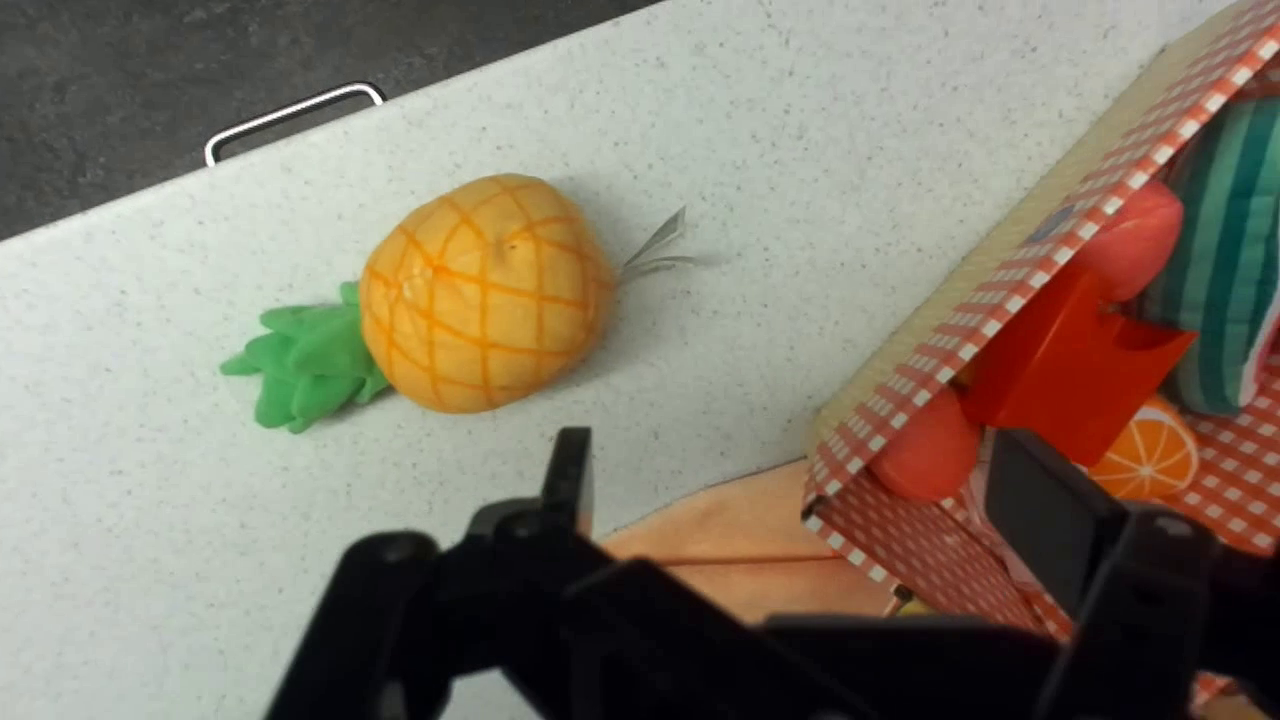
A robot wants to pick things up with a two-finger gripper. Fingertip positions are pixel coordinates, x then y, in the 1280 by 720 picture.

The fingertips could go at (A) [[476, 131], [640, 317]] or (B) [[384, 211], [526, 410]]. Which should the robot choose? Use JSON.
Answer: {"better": "B", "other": "slips"}

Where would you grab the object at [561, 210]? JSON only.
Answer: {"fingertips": [[393, 215], [577, 378]]}

